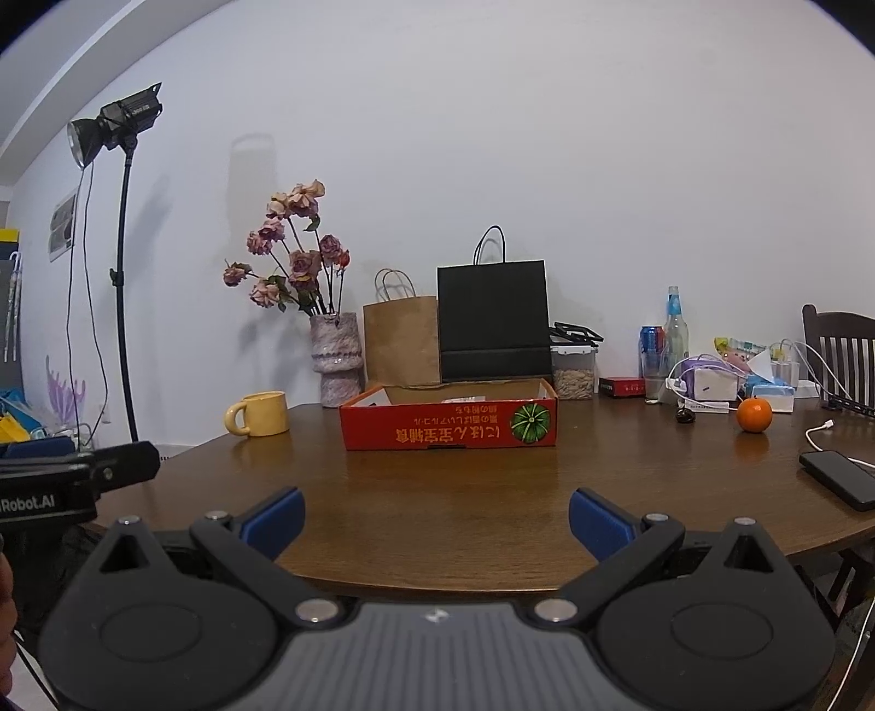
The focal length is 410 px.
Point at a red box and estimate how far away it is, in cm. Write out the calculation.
Pixel: (499, 413)
Endpoints: (341, 418), (556, 412)
Span in pixels = sqrt((556 - 341)^2 + (418 - 412)^2) = 215 px
Actual span: about 32.5 cm
Distance = focal length * actual span / span in pixels = 410 * 32.5 / 215 = 62.0 cm
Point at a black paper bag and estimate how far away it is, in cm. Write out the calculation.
Pixel: (493, 322)
Endpoints: (438, 323), (548, 318)
Span in pixels = sqrt((548 - 438)^2 + (323 - 318)^2) = 110 px
Actual span: about 25.4 cm
Distance = focal length * actual span / span in pixels = 410 * 25.4 / 110 = 94.7 cm
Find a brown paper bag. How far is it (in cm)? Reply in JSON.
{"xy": [402, 354], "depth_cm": 101.6}
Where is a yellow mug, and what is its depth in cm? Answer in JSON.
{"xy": [266, 415], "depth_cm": 75.7}
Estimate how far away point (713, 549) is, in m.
0.066
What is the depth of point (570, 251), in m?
0.958
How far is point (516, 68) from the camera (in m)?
0.885
